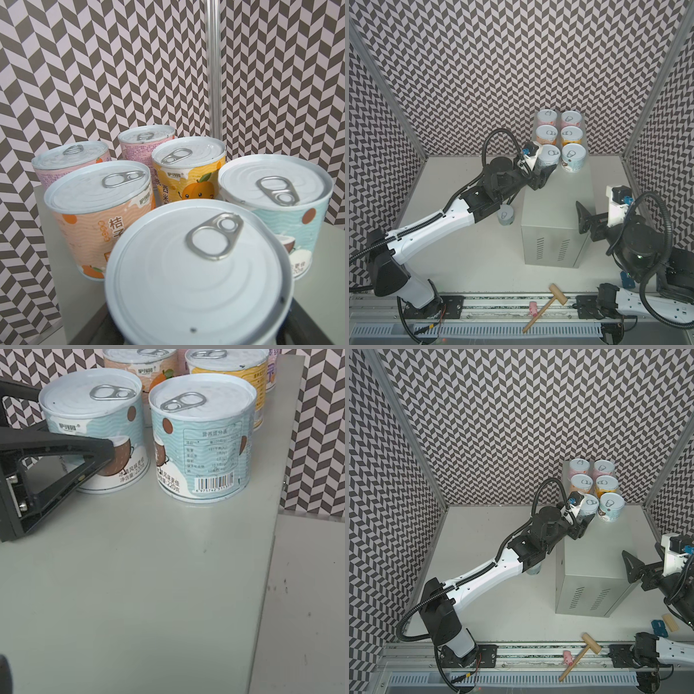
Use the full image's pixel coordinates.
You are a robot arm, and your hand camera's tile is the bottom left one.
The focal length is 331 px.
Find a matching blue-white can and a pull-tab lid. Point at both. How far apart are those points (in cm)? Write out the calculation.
Matching blue-white can: pixel (203, 432), depth ≈ 20.9 cm
Pull-tab lid: pixel (89, 401), depth ≈ 24.1 cm
Offset across the image ≈ 8.3 cm
Depth offset = 24.1 − 20.9 = 3.2 cm
Straight-line distance = √(offset across the image² + depth offset²) = √(8.3² + 3.2²) = 8.9 cm
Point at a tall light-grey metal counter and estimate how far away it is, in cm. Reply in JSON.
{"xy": [76, 612], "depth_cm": 17.8}
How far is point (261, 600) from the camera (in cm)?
17.5
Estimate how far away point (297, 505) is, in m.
0.761
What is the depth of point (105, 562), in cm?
20.3
